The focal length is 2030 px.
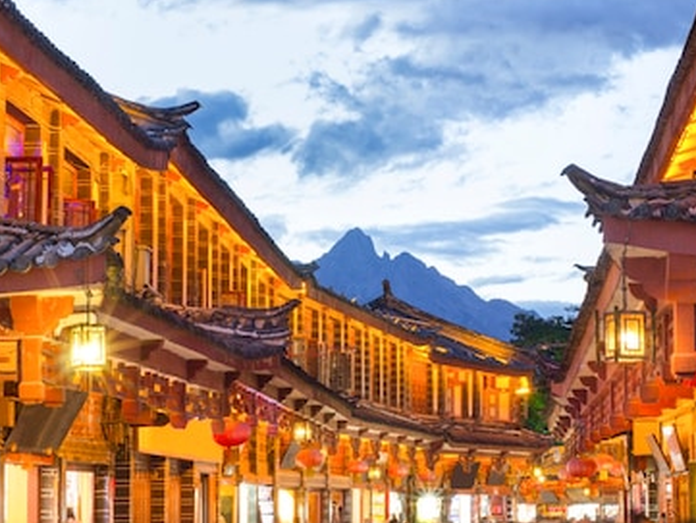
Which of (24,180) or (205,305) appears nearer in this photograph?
(24,180)

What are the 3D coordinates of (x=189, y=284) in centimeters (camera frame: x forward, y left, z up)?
(3357, 262, -38)

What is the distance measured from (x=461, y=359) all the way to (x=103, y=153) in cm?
4987

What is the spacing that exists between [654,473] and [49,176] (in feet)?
68.9

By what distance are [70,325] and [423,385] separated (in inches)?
2129

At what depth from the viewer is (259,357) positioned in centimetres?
2694

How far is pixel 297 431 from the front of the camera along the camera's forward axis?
4021cm

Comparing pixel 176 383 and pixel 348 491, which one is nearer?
pixel 176 383

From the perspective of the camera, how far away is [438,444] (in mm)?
65608

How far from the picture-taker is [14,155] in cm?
2336

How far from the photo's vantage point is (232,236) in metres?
37.1

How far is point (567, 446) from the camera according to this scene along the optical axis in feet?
214

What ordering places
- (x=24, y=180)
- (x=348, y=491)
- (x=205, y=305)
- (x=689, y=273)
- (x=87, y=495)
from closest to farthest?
1. (x=689, y=273)
2. (x=24, y=180)
3. (x=87, y=495)
4. (x=205, y=305)
5. (x=348, y=491)

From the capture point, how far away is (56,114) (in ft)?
79.4

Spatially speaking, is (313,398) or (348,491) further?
(348,491)

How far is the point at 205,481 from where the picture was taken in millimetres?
34227

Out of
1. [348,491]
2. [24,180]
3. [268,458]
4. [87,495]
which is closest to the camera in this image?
[24,180]

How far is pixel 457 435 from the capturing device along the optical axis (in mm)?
67787

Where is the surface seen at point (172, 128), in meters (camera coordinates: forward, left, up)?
(27.85, 2.41, 1.83)

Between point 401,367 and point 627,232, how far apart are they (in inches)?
2082

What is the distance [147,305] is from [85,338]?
1.67 m

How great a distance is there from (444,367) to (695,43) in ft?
180

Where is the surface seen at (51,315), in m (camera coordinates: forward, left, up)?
(17.36, 2.54, -0.46)
